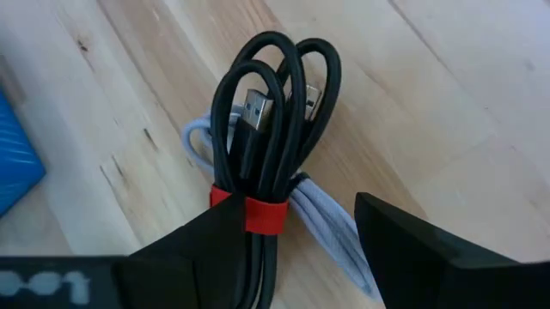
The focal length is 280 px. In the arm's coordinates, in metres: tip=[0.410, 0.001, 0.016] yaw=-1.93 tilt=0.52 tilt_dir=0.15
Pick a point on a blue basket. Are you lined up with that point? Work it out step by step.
Blue basket: pixel (21, 168)
Where the gripper would land: (307, 203)
Gap right in the picture ≈ -0.164 m
Gap up in the picture ≈ 0.018 m
Picture right, in the arm's axes = (cos(yaw), sin(yaw)) = (cos(-1.93), sin(-1.93)) = (-0.352, -0.936)
Picture up, in the arm's axes = (-sin(yaw), cos(yaw)) = (0.936, -0.352)
Move = gap right × picture right + gap up × picture up = -0.164 × (-0.352, -0.936) + 0.018 × (0.936, -0.352) = (0.075, 0.147) m
New position = tip + move = (0.410, 0.001) + (0.075, 0.147) = (0.485, 0.148) m
Length of the move = √(0.075² + 0.147²) = 0.165 m
Lined up (within 0.02 m)? 0.165 ≥ 0.02, so no
